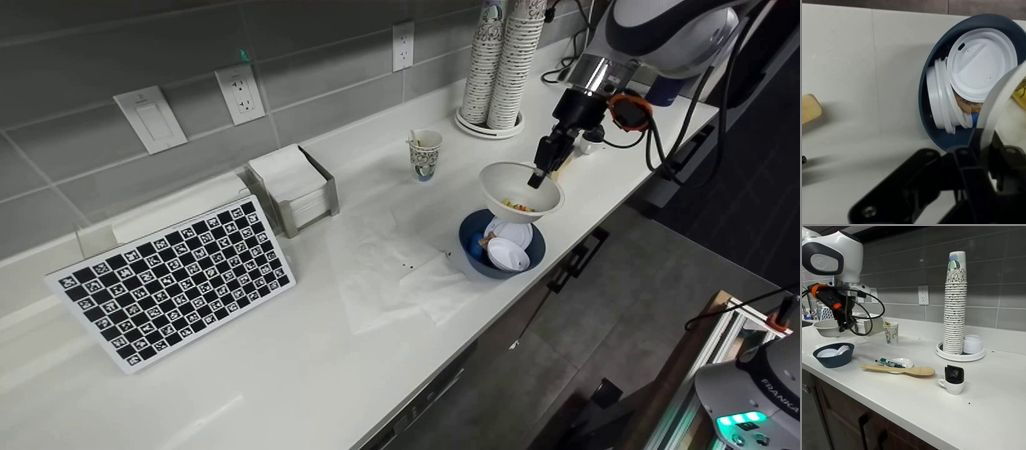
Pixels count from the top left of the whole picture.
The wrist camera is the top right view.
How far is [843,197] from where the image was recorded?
0.321 m

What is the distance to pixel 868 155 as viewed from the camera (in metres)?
0.315

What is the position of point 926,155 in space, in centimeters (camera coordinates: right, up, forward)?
(0.7, -2.3, 12.1)

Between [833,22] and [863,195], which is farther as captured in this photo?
[863,195]

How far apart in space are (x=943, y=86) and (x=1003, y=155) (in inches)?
5.53

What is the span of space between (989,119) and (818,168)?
23.8cm

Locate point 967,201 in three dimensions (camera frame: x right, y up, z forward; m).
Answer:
(0.021, -0.036, 0.089)

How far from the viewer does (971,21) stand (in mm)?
240

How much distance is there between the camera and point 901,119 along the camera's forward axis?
31.5 cm

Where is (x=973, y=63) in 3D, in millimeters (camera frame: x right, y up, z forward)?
(78, 64, 296)

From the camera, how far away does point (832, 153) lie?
0.977 feet

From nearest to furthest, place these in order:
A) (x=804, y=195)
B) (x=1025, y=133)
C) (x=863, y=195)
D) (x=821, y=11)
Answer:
(x=1025, y=133)
(x=821, y=11)
(x=804, y=195)
(x=863, y=195)

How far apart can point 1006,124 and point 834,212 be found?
259 millimetres

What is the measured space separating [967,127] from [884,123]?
11.0 cm

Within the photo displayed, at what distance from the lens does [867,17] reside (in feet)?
0.861

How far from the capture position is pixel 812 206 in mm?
309

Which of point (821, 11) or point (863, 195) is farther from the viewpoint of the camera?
point (863, 195)

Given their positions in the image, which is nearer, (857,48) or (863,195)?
(857,48)

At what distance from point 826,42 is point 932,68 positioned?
4.63 inches

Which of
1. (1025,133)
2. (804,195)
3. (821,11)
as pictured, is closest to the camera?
(1025,133)

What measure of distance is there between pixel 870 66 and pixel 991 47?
155mm

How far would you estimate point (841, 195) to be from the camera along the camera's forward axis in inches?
12.56

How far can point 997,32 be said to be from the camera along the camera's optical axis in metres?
0.268
